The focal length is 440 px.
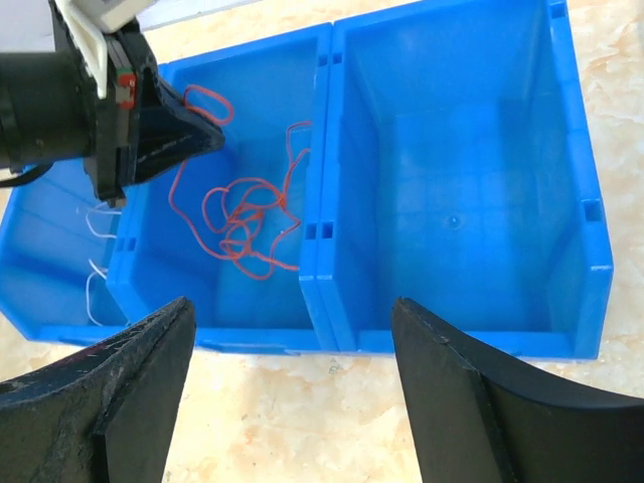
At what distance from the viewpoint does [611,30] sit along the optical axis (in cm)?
37.6

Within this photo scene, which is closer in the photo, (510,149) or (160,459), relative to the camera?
(160,459)

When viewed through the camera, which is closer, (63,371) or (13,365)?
(63,371)

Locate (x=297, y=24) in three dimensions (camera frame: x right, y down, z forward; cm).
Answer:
(-2.9, -25.2, 50.5)

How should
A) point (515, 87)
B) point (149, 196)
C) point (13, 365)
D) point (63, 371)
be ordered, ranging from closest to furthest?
point (63, 371) → point (149, 196) → point (515, 87) → point (13, 365)

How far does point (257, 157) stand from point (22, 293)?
9.94 inches

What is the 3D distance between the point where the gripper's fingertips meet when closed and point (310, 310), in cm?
12.9

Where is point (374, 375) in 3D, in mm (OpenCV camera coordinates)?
(40, 104, 337)

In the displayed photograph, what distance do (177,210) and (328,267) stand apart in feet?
0.546

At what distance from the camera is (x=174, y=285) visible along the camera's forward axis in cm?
35.0

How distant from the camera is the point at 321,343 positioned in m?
0.294

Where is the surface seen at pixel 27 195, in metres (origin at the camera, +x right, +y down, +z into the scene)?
(-0.273, -0.043, 0.391)

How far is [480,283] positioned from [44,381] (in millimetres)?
311

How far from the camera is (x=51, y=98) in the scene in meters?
0.216

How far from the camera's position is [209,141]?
1.032ft

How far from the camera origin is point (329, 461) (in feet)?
1.066

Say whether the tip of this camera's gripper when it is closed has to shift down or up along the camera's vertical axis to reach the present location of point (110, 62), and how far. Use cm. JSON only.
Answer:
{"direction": "up", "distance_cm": 10.6}

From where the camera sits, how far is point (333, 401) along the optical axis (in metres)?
0.340

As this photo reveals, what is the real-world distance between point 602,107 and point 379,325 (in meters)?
0.251

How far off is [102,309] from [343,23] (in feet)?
1.153

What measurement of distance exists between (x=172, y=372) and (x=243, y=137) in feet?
1.197

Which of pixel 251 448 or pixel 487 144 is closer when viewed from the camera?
pixel 251 448

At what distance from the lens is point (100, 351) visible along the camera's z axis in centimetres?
9.3

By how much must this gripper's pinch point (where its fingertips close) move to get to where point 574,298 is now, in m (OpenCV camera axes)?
(0.147, 0.010, 0.093)

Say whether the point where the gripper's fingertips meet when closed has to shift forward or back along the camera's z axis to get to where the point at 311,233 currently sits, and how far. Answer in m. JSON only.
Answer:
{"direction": "forward", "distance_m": 0.122}

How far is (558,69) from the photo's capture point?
25.7 centimetres

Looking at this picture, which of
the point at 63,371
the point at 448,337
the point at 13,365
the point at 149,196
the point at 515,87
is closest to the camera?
the point at 63,371
